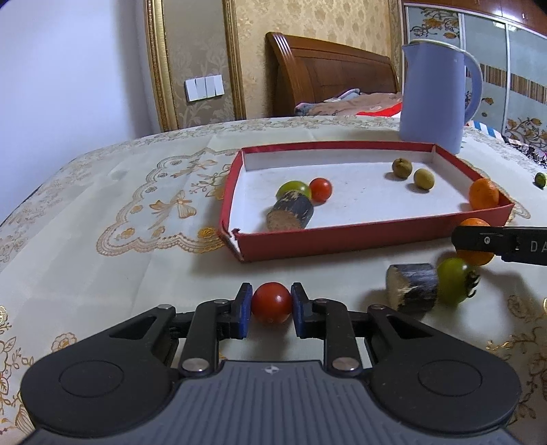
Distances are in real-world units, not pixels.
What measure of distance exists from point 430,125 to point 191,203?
1.508 ft

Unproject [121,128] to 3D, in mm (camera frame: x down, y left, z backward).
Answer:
(-379, 569, -803)

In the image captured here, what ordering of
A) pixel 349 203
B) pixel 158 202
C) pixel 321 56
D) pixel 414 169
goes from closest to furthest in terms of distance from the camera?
pixel 349 203, pixel 158 202, pixel 414 169, pixel 321 56

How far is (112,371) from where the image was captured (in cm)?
4.9

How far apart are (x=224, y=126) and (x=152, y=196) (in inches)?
14.71

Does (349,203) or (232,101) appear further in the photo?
(232,101)

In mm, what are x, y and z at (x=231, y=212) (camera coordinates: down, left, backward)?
(-14, 37, -237)

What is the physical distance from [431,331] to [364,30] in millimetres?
2485

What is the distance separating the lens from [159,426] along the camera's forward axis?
0.120 feet

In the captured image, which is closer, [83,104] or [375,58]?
[83,104]

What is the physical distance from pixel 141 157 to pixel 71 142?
49.2cm

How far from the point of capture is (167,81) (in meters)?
0.769

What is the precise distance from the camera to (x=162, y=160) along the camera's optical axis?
44.5cm

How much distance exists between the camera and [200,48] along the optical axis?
81.2 cm

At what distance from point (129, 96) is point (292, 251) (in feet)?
3.117

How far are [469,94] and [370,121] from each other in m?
3.190

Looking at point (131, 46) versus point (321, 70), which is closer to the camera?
point (131, 46)

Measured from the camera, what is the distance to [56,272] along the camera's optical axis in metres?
0.202

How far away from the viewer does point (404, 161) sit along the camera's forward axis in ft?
0.999

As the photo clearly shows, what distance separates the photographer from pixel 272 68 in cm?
115.7

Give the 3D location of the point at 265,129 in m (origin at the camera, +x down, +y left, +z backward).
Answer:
(-0.222, 0.011, -0.553)

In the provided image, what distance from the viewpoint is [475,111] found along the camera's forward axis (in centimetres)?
39.7

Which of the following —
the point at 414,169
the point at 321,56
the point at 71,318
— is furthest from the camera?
the point at 321,56
